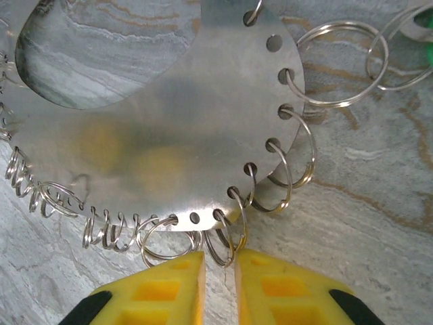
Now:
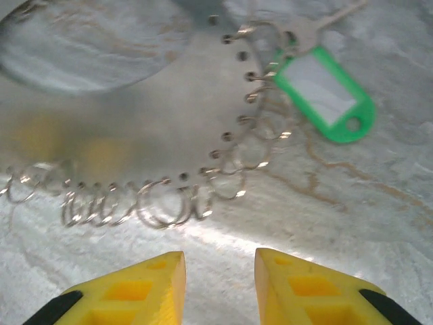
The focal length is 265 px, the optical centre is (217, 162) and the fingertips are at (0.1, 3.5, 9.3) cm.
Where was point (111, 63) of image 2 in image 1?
[130, 48]
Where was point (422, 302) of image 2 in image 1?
out of view
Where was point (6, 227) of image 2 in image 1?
[57, 233]
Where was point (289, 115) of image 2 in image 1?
[384, 96]
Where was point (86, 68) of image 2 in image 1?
[106, 57]
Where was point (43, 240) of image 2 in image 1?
[87, 250]
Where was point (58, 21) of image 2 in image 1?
[75, 5]
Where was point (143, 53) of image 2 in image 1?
[163, 28]
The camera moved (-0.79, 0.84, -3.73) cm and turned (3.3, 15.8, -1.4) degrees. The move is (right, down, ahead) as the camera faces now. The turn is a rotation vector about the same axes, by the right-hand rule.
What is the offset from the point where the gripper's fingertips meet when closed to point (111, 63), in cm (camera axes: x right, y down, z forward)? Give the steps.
Same point in image 1: (130, 48)
Lens distortion: small
Corrected for the turn = (130, 48) rotated by (-3.3, -15.8, 1.4) degrees = (45, 48)
Shift in x = 45 − 111 = -66 px
Pixels from centre = 45 − 217 = -172 px
Depth = (focal length × move right − pixels from centre × move ahead) ÷ shift = (265 × (-0.79) − (-172) × (-3.73)) ÷ (-66) = (-209.35 − 641.56) ÷ (-66) = -850.91 ÷ (-66) = 12.9 cm
Right of the camera = (x − centre x) × depth ÷ focal length = (111 − 217) × 12.9 ÷ 265 = -5.2 cm
Down from the camera = (y − centre y) × depth ÷ focal length = (63 − 162) × 12.9 ÷ 265 = -4.8 cm
From the fingertips = (right, down, depth) − fingertips = (-5.2, -4.8, 12.9) − (0.1, 3.5, 9.3) = (-5.3, -8.3, 3.6) cm
Is that point where the fingertips would close? no
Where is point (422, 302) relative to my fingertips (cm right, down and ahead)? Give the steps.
Same point in image 1: out of view, so can't triangulate
Estimated depth ≈ 11.0 cm
Right of the camera = (x − centre x) × depth ÷ focal length = (422 − 217) × 11.0 ÷ 265 = 8.5 cm
Down from the camera = (y − centre y) × depth ÷ focal length = (302 − 162) × 11.0 ÷ 265 = 5.8 cm
From the fingertips = (right, down, depth) − fingertips = (8.5, 5.8, 11.0) − (0.1, 3.5, 9.3) = (8.4, 2.3, 1.7) cm
Is that point where the fingertips would close? no
